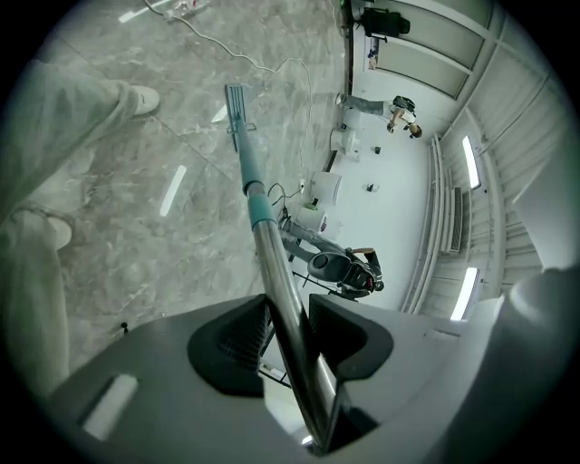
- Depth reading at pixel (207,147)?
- 50.5 cm
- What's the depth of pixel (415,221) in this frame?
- 227.6 cm
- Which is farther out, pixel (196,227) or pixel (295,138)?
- pixel (295,138)
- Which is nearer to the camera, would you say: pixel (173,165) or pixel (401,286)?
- pixel (173,165)
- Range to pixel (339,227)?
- 233.5 cm
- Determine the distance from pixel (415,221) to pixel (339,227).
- 177.9 cm
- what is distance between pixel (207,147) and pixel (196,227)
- 39.3 cm
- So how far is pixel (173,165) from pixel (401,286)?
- 345.4 cm
